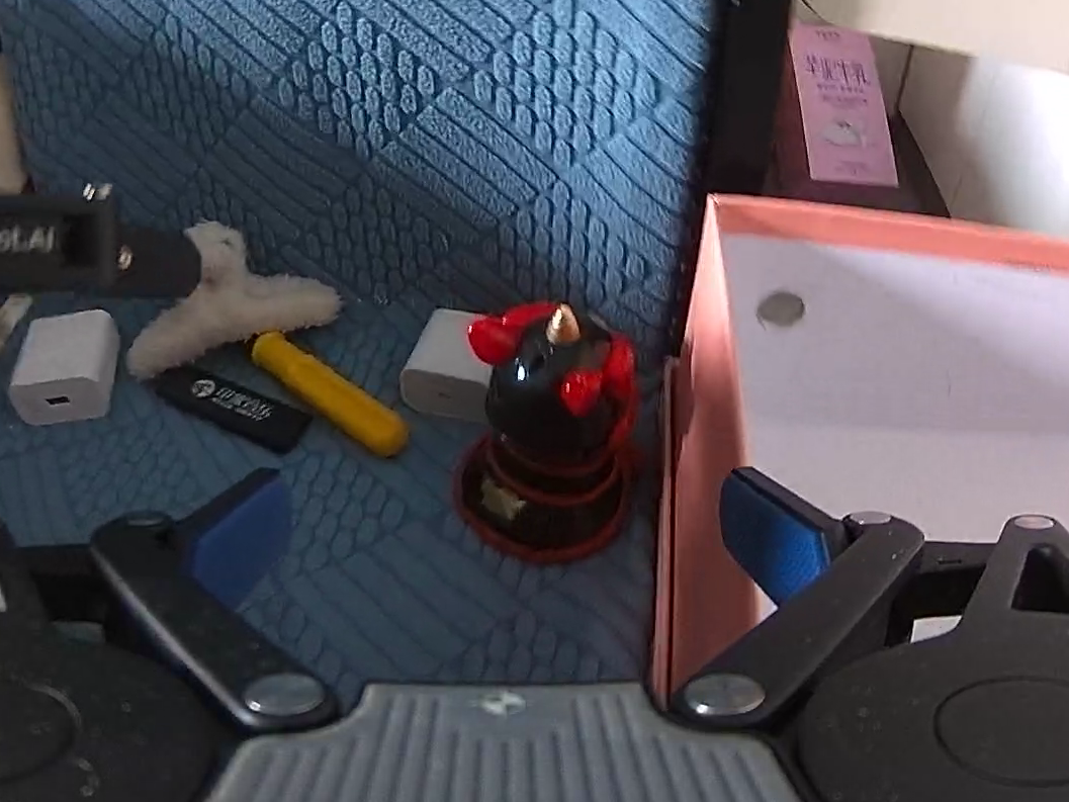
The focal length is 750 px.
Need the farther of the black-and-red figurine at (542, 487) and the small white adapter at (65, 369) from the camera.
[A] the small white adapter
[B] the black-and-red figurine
A
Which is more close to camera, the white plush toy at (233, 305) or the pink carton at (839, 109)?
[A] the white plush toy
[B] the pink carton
A
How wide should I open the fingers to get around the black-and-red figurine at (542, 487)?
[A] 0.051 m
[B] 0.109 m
A
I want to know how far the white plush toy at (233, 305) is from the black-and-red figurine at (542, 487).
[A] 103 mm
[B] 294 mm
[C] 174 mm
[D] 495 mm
C
